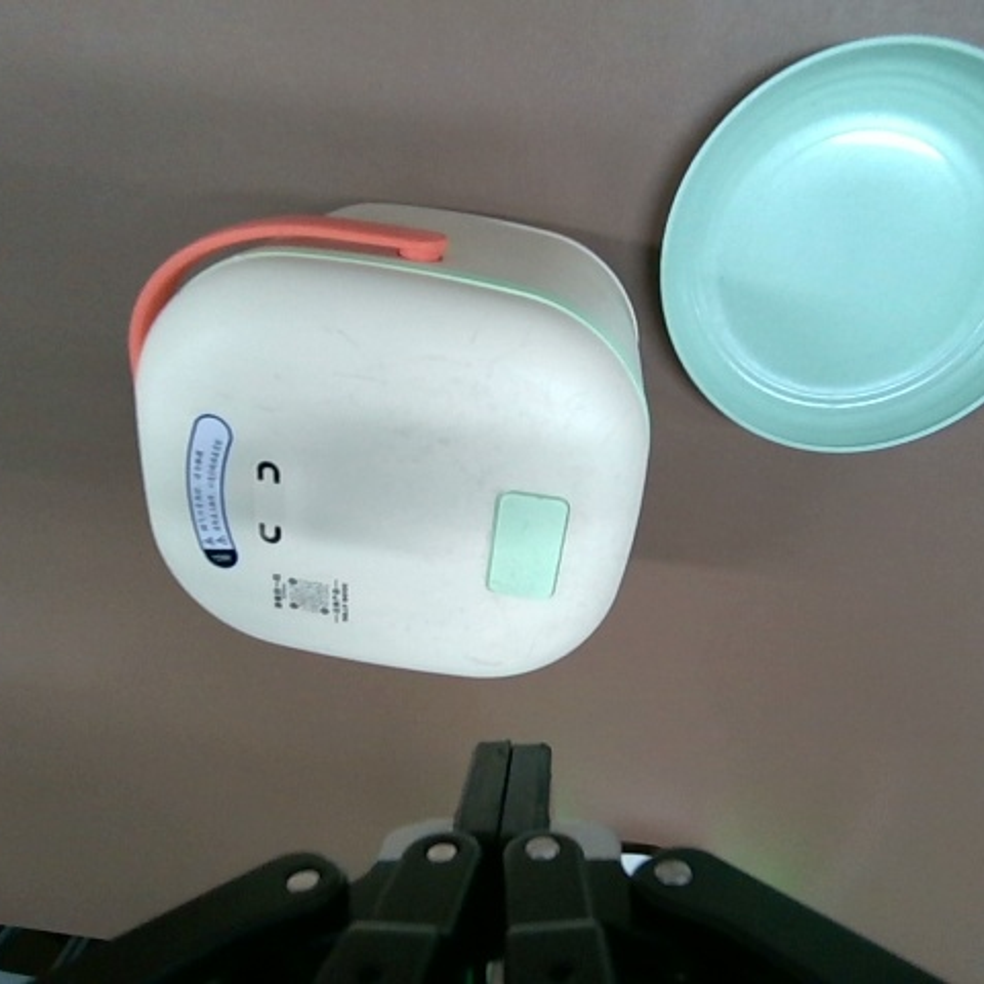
Input: Set the gripper width for the little green button: how wide is it in centimetres? Leave out the unit.
Output: 2.5
Input: The little green button — depth in centimetres? Leave out the unit.
Output: 27.7
Input: Estimate depth: the pale green plate. (Unit: centimetres) Leave out the unit.
Output: 39.3
Input: Estimate the distance that separates the little green button at (529, 521) and the pale green plate at (876, 230). (Unit: centimetres) Leave out the unit.
Output: 24.8
